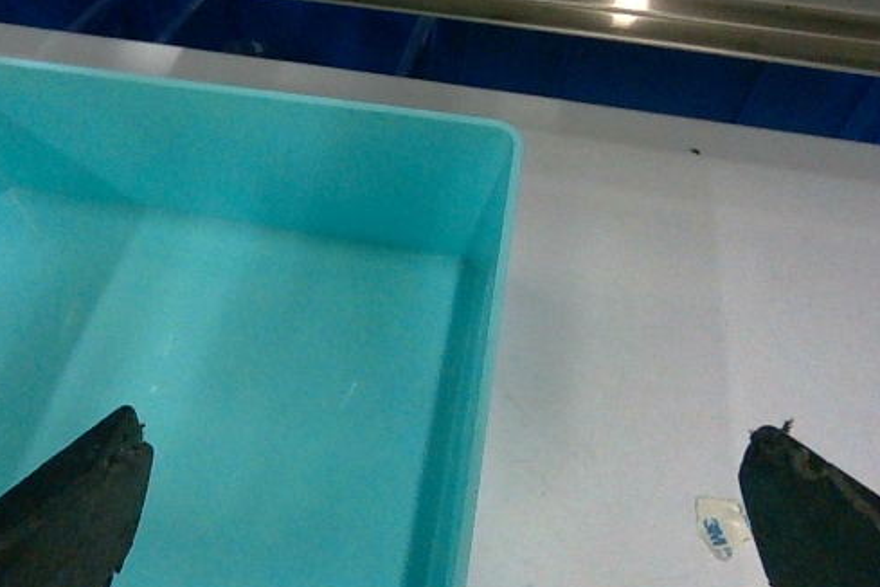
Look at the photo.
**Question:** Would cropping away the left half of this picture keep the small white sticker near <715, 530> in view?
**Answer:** yes

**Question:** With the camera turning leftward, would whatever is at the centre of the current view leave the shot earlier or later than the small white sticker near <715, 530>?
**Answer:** later

